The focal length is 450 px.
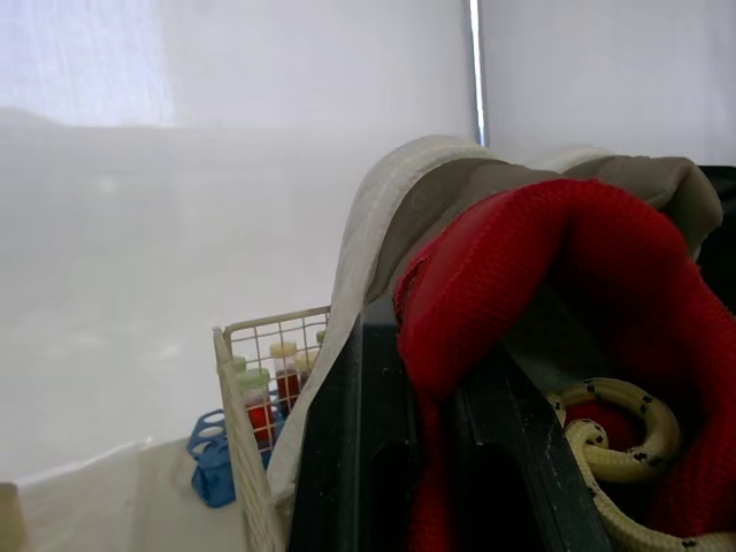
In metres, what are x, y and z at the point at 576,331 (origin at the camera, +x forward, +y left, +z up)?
(0.083, -0.038, -0.010)

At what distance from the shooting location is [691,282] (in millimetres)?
67

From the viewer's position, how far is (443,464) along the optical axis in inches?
2.40

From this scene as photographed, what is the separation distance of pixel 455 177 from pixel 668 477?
128mm

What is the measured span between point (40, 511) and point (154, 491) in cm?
11.4

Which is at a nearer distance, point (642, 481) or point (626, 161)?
point (642, 481)

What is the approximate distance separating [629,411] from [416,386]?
0.041 meters

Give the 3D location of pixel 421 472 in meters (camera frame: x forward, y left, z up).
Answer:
(0.060, -0.007, -0.026)

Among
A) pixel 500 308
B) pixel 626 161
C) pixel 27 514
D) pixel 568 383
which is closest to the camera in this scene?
pixel 500 308

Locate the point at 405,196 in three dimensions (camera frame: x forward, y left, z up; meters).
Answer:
(0.169, -0.013, 0.030)

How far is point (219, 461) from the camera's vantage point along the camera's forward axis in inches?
18.64

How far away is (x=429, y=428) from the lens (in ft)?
0.203

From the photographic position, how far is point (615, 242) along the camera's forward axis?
0.212ft

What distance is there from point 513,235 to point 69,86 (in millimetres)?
814

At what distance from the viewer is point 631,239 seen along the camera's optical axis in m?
0.064

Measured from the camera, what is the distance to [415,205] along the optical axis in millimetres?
169

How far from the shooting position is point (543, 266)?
6.3 centimetres

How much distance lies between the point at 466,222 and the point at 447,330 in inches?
0.71

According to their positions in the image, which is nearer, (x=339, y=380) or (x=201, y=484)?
(x=339, y=380)

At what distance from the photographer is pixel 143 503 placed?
1.540ft

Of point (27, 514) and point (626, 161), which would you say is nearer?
point (626, 161)

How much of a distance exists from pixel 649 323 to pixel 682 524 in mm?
29

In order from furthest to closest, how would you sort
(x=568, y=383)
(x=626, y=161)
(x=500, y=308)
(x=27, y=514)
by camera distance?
(x=27, y=514), (x=626, y=161), (x=568, y=383), (x=500, y=308)
